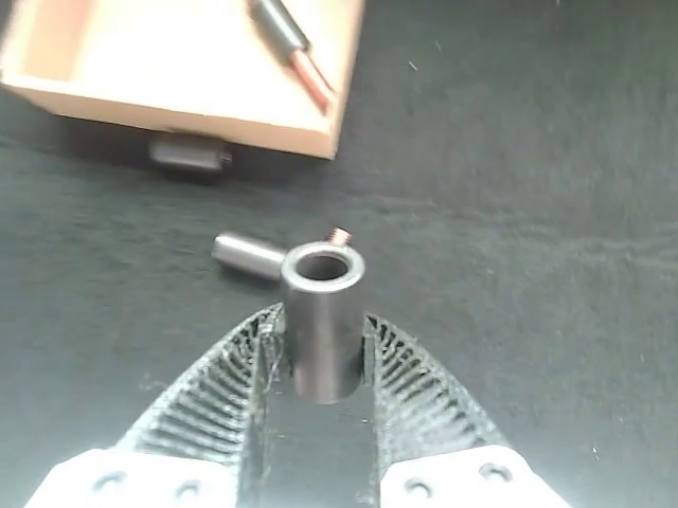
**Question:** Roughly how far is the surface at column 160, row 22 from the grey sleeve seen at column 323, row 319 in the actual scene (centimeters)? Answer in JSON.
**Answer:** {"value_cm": 23.3}

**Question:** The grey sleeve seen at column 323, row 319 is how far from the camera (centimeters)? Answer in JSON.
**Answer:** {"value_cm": 10.5}

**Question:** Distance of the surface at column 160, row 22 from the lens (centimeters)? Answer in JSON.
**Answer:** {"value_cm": 26.7}

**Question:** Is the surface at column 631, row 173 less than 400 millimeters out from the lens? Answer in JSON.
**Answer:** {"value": true}

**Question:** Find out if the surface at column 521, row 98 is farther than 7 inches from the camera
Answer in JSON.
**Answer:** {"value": true}

